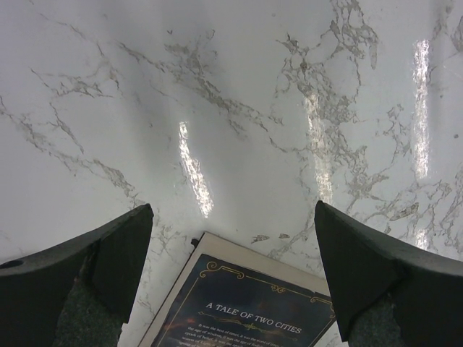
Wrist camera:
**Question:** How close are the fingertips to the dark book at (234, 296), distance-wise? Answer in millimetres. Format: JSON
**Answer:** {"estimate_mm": 117}

